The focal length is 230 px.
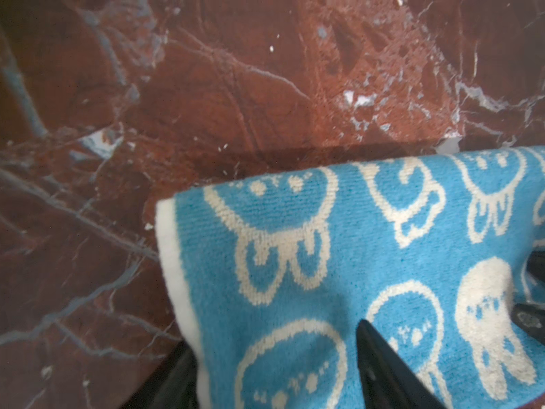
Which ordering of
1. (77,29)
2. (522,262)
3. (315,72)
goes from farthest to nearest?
1. (522,262)
2. (315,72)
3. (77,29)

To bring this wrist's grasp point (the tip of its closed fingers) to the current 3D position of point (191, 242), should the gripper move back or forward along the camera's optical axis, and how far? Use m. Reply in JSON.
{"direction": "back", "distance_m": 0.019}

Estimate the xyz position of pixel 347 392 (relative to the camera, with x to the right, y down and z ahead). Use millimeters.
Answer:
(33, 77, 99)

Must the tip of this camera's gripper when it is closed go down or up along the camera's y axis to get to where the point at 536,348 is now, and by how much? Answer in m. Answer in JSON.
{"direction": "down", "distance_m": 0.030}

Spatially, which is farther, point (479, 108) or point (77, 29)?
point (479, 108)

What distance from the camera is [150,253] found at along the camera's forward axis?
0.093 m

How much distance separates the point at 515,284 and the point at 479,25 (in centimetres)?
14.9

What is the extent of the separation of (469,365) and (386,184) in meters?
0.104

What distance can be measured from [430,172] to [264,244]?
0.273 ft

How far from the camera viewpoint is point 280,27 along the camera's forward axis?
4.05 inches

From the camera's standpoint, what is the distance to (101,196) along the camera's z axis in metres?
0.089

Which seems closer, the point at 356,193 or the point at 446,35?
the point at 356,193

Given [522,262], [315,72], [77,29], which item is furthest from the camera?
[522,262]

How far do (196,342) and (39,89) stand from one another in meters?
0.097

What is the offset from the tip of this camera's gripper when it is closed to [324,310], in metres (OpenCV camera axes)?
(0.018, -0.009, 0.000)

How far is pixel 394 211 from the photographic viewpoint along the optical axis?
9.8cm

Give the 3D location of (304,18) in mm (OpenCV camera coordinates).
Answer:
(15, -81, 106)

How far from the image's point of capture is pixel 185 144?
0.095 m

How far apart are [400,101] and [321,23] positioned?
5.6 centimetres

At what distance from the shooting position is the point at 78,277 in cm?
8.8

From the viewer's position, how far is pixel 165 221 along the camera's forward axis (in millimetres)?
75

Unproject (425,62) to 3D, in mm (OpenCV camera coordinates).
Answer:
(86, -74, 124)

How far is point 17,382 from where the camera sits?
85 millimetres

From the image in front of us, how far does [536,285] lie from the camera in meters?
0.140

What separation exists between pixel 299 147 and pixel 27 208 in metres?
0.103

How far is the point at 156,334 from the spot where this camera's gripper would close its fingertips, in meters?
0.051
